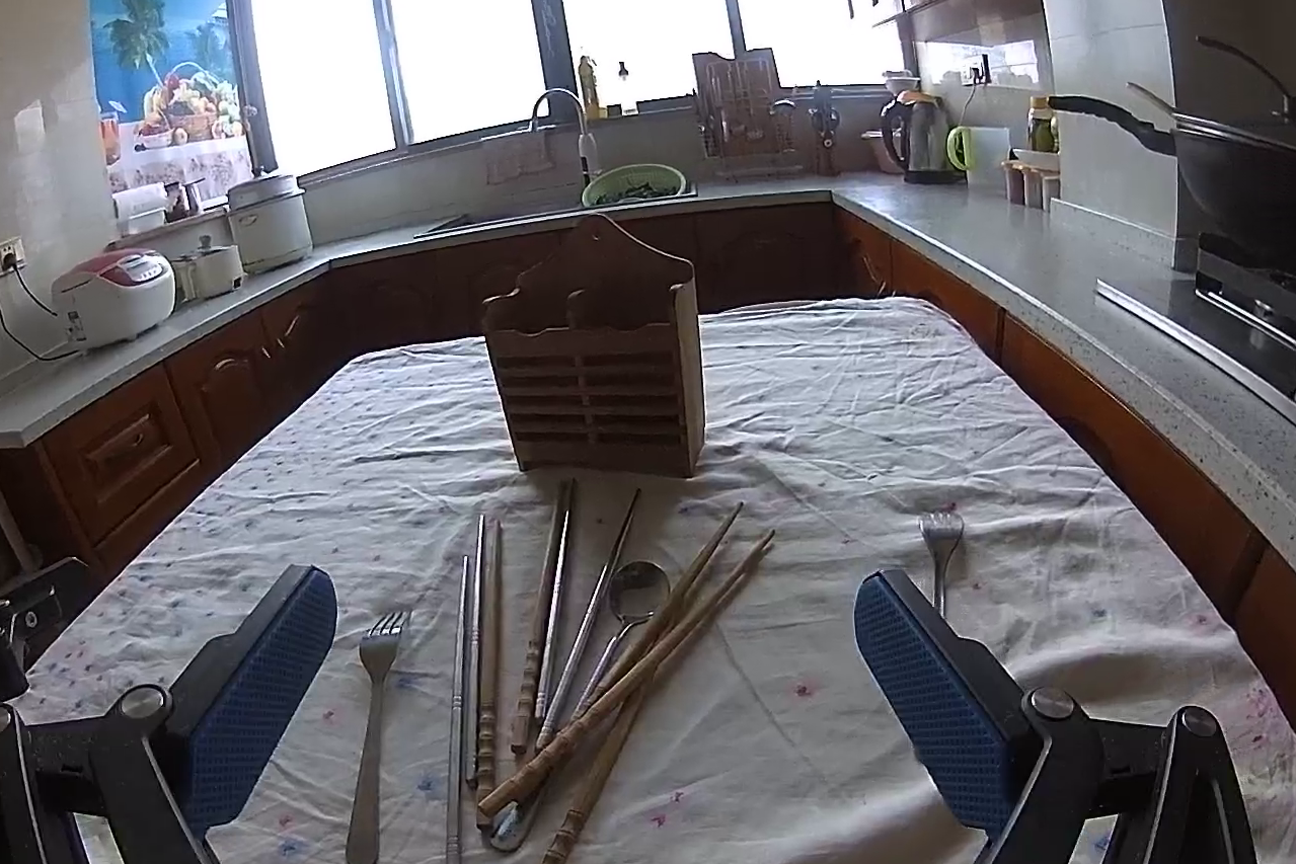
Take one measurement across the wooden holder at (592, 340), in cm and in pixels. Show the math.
Real size ≈ 19.2 cm
Edges: (583, 220), (601, 469)
Apparent size = √((601 - 583)² + (469 - 220)²) = 250 px
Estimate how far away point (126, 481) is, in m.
0.96
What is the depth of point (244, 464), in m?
0.59
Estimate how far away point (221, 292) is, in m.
1.52
